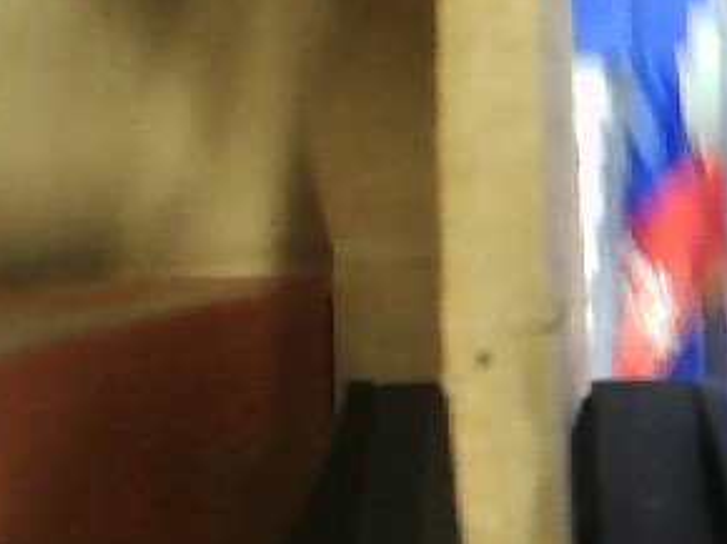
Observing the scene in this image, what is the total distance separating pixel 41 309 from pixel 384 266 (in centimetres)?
10.6

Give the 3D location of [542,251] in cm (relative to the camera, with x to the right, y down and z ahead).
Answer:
(1.4, -0.1, 9.7)

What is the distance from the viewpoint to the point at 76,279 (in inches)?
9.37

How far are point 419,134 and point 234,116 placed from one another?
0.142ft

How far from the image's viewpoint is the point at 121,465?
0.185 meters

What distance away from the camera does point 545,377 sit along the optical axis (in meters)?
0.096

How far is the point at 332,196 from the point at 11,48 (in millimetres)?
74

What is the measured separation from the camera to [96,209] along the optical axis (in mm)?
267

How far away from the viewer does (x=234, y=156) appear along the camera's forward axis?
0.269 metres

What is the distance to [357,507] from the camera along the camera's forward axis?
92 millimetres

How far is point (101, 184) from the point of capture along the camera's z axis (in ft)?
0.889

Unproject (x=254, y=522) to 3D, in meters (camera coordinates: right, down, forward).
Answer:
(-0.021, 0.049, 0.257)

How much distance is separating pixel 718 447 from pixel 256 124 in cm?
18.4

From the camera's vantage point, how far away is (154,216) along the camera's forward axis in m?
0.268

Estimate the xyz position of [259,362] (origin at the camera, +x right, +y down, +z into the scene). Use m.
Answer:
(-0.020, 0.017, 0.250)

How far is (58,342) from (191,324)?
41 millimetres

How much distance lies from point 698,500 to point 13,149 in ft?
0.694

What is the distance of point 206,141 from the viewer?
271 millimetres
